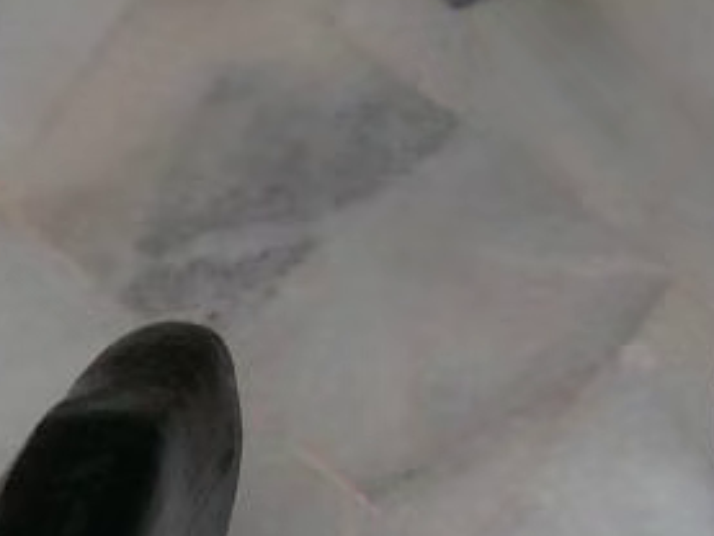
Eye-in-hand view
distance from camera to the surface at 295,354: 0.697 m
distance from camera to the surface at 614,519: 0.649 m
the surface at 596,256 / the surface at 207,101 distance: 0.299 m
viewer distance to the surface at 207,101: 0.763 m
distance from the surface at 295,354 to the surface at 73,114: 0.249 m
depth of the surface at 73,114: 0.766 m
